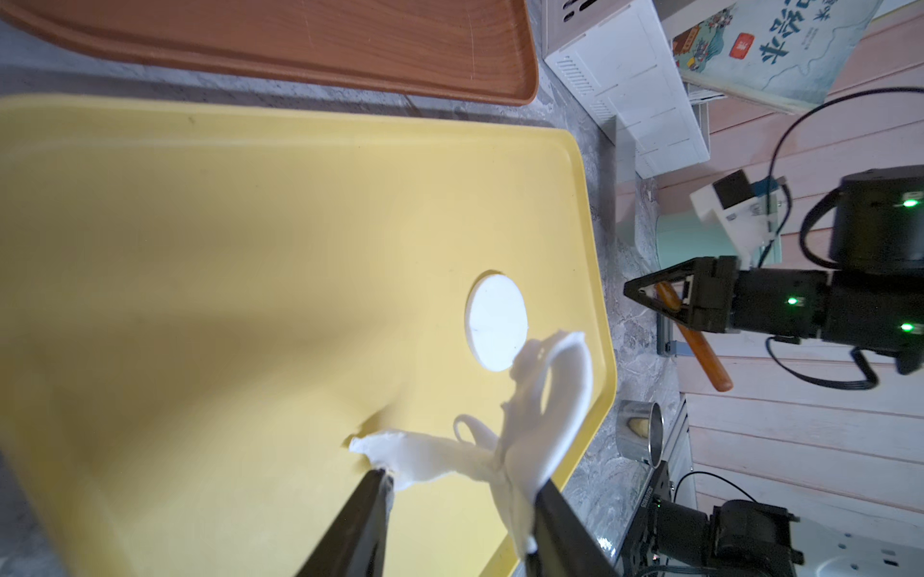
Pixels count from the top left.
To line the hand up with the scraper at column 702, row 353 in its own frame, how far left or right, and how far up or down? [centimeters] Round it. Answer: right: 23 cm, then down: 10 cm
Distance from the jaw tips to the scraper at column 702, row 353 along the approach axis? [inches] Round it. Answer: 7 in
